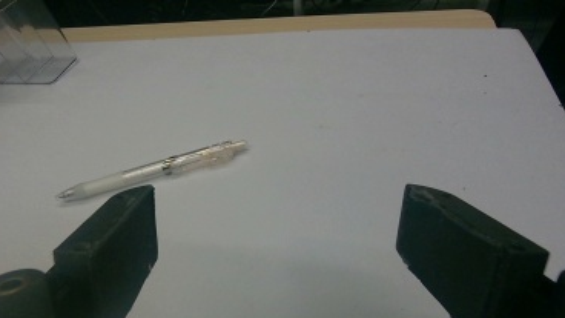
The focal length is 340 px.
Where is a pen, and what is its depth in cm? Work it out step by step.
Position in the image: (152, 168)
Edge pixels: (62, 198), (245, 146)
Size in pixels = sqrt((245 - 62)^2 + (198 - 146)^2) = 190 px
Physical size ≈ 14.3 cm
Depth = focal length * physical size / size in pixels = 340 * 14.3 / 190 = 25.6 cm
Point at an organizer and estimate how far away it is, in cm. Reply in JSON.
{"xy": [2, 42], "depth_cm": 36.7}
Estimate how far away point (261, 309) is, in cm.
17.7
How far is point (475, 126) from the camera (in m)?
0.240
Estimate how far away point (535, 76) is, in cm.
26.6
